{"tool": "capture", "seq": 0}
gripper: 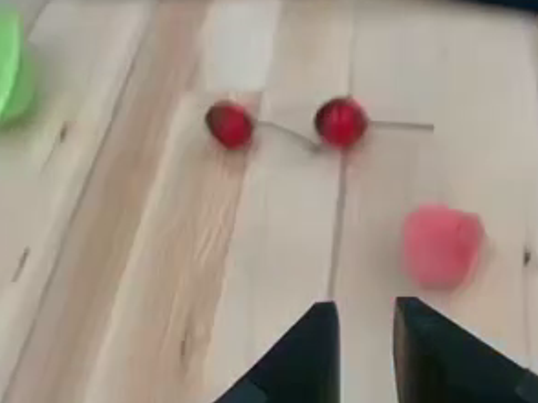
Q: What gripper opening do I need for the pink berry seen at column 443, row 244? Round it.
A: 3 centimeters
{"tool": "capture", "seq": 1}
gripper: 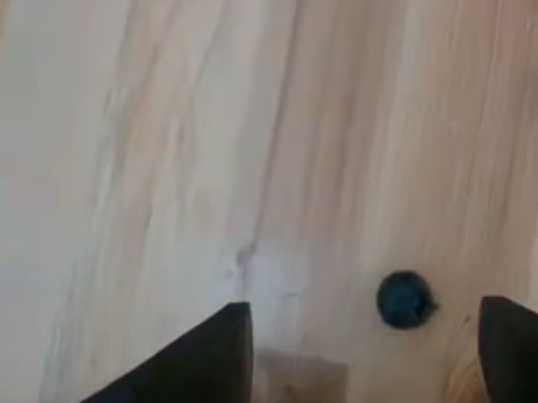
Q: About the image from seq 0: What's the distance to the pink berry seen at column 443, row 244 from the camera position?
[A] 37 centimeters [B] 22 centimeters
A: [B] 22 centimeters
